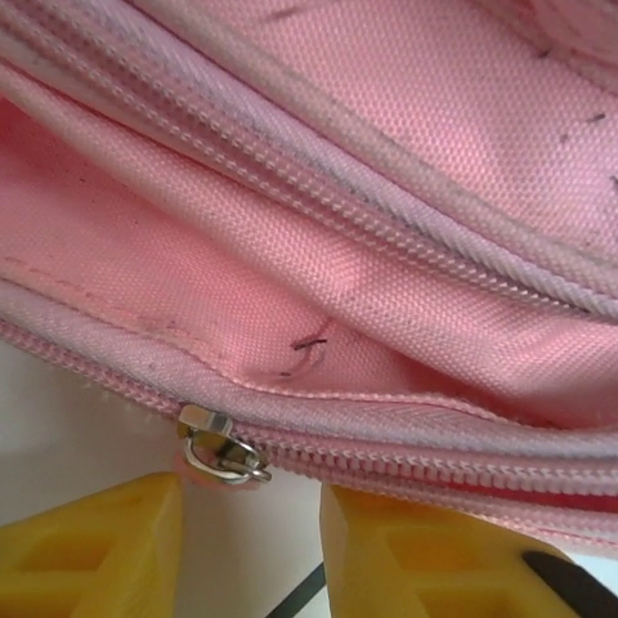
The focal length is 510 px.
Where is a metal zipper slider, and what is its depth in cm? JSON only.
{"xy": [219, 456], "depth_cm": 7.9}
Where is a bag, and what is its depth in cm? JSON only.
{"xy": [354, 228], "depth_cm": 6.8}
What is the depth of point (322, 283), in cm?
7.2
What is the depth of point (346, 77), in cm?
6.3
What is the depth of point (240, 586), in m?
0.104
